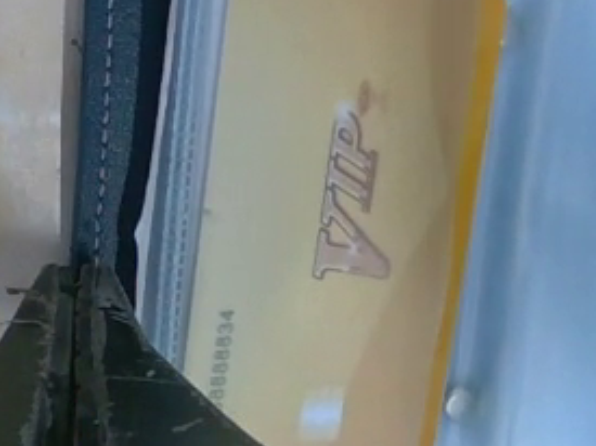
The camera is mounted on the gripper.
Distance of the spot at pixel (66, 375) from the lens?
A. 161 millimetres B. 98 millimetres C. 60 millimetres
B. 98 millimetres
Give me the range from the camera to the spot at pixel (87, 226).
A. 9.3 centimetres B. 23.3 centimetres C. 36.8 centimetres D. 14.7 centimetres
D. 14.7 centimetres
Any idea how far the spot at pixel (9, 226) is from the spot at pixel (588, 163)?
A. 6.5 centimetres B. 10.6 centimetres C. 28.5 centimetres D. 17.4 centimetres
B. 10.6 centimetres
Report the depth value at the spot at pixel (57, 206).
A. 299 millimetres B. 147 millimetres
B. 147 millimetres
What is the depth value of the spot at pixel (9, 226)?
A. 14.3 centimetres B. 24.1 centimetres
A. 14.3 centimetres
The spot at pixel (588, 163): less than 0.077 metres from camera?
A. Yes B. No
B. No
